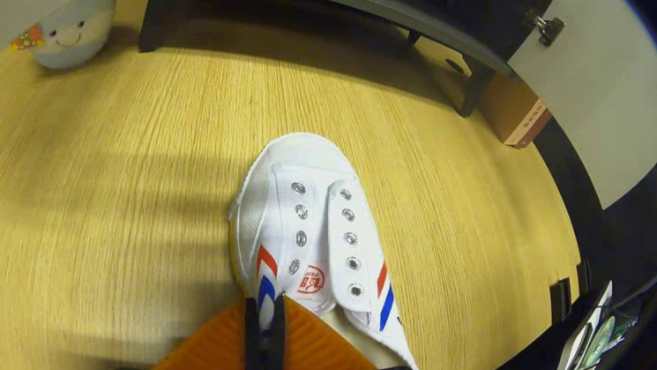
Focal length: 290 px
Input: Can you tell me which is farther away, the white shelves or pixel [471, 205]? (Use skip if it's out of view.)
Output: skip
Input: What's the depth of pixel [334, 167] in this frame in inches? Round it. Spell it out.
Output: eight inches
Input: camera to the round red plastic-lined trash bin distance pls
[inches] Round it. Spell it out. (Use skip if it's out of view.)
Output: skip
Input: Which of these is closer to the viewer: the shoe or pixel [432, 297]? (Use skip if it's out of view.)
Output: the shoe
